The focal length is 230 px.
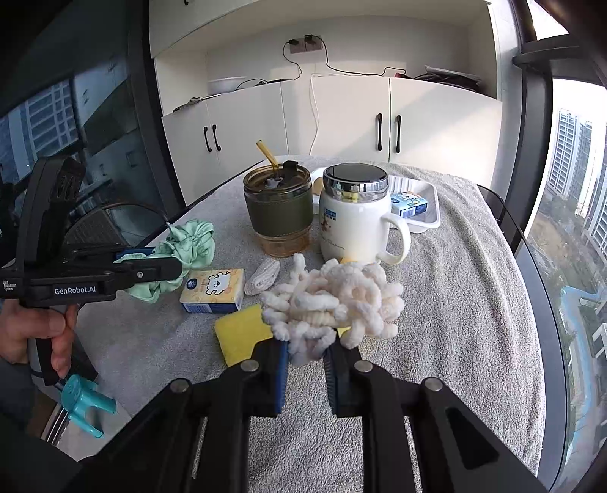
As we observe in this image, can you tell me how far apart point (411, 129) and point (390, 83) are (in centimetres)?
16.7

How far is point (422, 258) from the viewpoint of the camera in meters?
0.299

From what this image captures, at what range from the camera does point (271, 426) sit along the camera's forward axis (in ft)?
0.525

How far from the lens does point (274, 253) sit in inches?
12.71

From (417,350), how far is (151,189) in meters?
1.546

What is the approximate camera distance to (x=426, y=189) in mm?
432

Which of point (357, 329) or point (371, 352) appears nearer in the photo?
point (357, 329)

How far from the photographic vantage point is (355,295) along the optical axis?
9.9 cm

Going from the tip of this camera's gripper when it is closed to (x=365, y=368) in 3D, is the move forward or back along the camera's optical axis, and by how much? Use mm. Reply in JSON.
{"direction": "back", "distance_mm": 52}

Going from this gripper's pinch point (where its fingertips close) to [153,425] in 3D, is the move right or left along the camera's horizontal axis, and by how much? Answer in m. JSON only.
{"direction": "left", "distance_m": 0.047}

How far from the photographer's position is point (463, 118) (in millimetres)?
489

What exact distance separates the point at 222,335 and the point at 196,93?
4.059 feet

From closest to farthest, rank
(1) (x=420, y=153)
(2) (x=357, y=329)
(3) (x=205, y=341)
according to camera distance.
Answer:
(2) (x=357, y=329)
(3) (x=205, y=341)
(1) (x=420, y=153)

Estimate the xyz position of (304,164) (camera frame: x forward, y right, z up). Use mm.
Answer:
(659, 0, 300)

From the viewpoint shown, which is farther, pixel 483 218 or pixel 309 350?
pixel 483 218

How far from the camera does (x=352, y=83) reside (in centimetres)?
57.0

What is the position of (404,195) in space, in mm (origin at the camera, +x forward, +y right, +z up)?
(385, 184, 124)

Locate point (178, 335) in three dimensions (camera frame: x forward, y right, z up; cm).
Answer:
(23.4, -14.7, -8.4)

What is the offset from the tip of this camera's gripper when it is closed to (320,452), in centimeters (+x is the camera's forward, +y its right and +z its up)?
(1.0, 1.2, -11.3)

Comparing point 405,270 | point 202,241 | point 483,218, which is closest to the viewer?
point 202,241

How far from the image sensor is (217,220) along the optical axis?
431 mm

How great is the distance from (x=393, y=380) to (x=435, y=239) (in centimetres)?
32.1

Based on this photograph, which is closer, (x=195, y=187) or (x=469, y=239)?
(x=469, y=239)

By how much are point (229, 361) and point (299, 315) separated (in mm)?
120

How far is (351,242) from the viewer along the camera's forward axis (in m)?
0.257

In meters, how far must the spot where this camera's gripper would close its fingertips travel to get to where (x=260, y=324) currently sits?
0.097

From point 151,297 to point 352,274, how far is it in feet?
0.531
